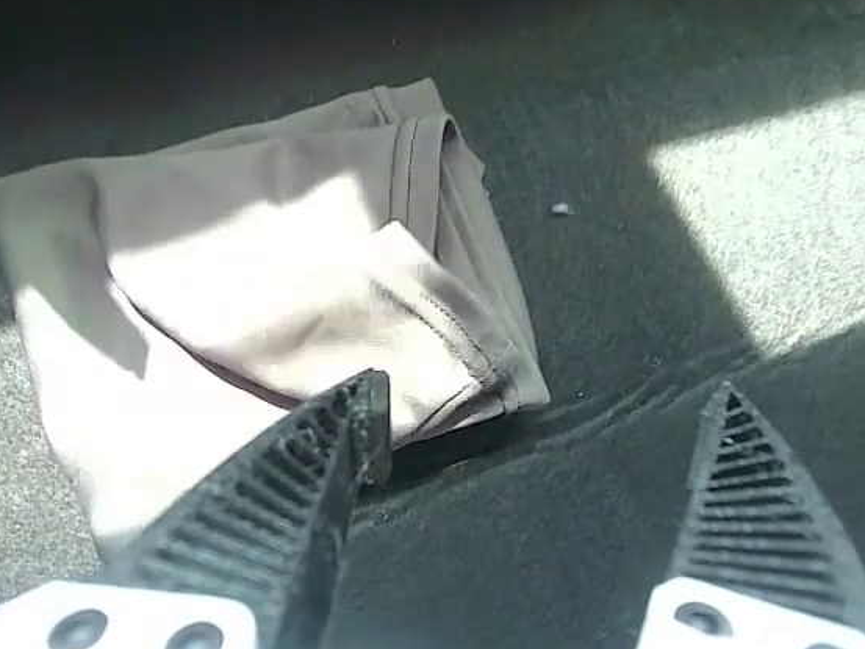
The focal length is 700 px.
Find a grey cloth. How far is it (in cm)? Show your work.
Position in the image: (210, 280)
Edges: (33, 372), (498, 228)
Span in pixels = √((498 − 33)² + (372 − 228)²) = 487 px
Actual span ≈ 18.2 cm
Depth = focal length × actual span ÷ span in pixels = 700 × 18.2 ÷ 487 = 26.2 cm
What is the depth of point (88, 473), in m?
0.262
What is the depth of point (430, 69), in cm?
32.2
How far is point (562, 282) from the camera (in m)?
0.310
